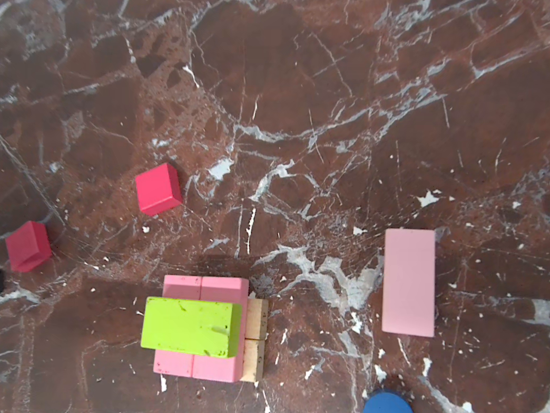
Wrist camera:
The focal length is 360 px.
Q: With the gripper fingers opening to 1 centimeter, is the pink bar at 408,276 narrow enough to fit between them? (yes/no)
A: no
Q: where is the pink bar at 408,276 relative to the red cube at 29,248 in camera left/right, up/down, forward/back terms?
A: right by 29.4 centimeters, down by 1.2 centimeters, back by 8.7 centimeters
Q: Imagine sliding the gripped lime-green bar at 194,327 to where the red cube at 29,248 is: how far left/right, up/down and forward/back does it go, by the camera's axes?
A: left by 16.3 centimeters, up by 4.1 centimeters, forward by 8.7 centimeters
